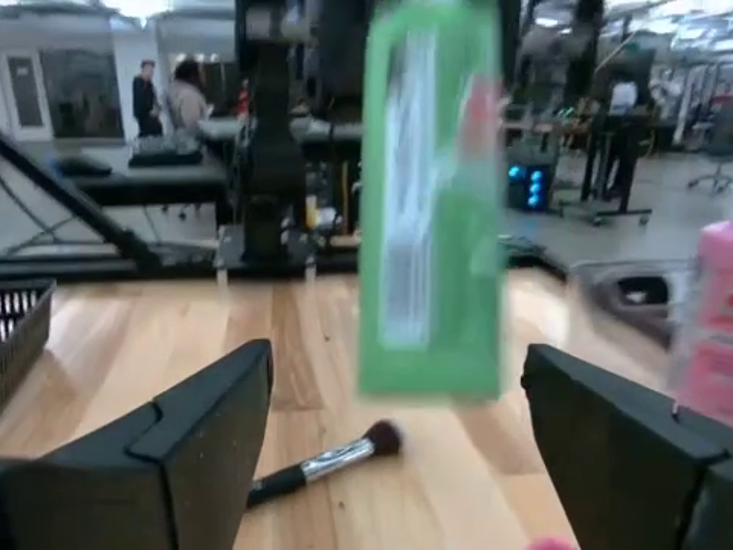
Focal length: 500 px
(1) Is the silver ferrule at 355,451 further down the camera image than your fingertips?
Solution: yes
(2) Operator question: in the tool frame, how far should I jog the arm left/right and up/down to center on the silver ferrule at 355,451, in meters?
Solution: left: 0.008 m; down: 0.151 m
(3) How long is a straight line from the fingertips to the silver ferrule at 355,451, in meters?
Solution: 0.214 m
